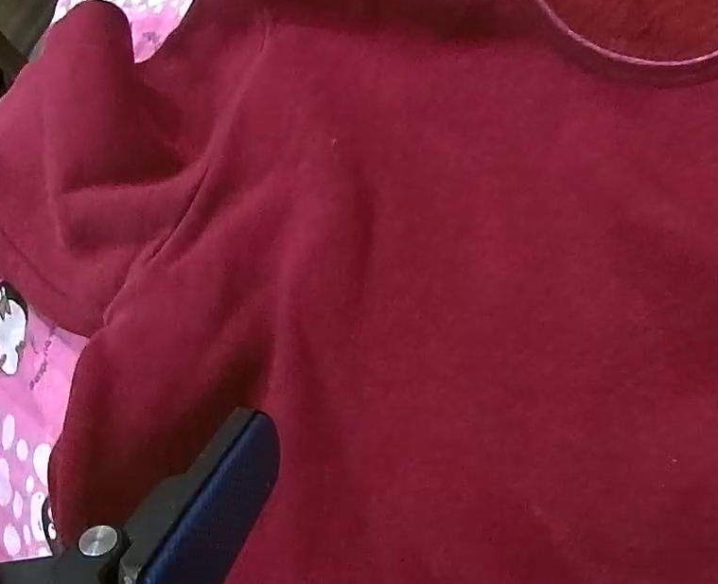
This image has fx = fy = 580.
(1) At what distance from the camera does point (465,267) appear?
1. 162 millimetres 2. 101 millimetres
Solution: 1
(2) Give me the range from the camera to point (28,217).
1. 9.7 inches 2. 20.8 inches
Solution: 1
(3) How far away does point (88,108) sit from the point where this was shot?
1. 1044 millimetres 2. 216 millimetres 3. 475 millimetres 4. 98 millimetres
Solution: 2
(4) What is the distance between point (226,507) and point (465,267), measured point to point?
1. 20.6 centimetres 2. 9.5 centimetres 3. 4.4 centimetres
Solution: 2
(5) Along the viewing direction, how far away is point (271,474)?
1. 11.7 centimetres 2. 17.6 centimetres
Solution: 1
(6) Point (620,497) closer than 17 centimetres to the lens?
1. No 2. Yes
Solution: 2
